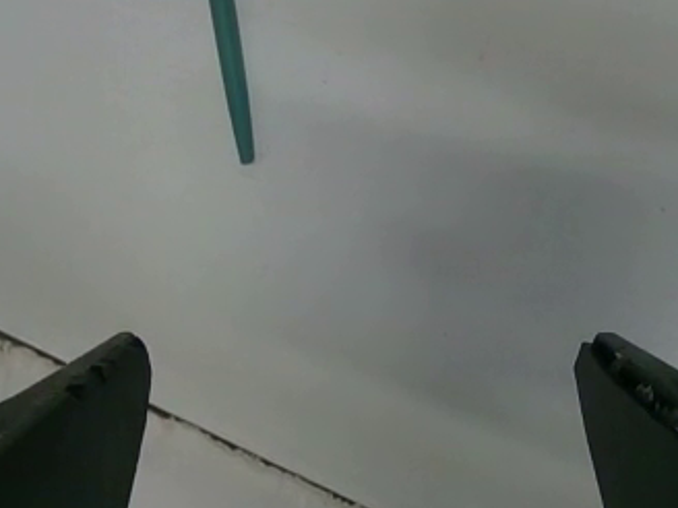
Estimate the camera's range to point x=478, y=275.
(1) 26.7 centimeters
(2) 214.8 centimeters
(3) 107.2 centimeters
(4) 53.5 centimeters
(1) 26.7 centimeters
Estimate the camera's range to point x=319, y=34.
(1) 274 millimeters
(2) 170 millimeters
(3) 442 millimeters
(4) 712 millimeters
(1) 274 millimeters
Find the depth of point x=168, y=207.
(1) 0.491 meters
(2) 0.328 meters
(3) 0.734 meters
(2) 0.328 meters
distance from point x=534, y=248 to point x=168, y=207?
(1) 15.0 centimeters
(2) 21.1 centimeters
(1) 15.0 centimeters
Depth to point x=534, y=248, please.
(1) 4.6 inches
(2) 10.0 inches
(2) 10.0 inches
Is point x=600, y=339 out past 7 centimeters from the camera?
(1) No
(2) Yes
(2) Yes
